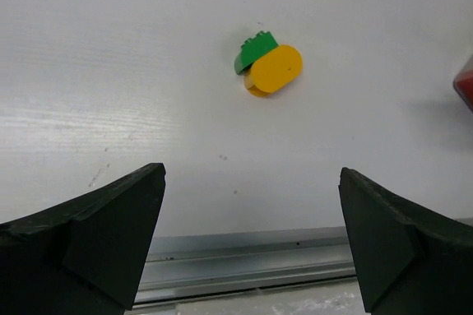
Input: In terms of actual size, which is smaller: the green lego at (257, 46) or the yellow rounded plastic brick at (278, 67)?
Output: the green lego
Input: Hey, how would you shift the green lego at (257, 46) so it ends up where the yellow rounded plastic brick at (278, 67) is? Use the camera's left/right, up/down and forward/back.
Output: right: 2.3cm, down: 2.0cm and forward: 0.6cm
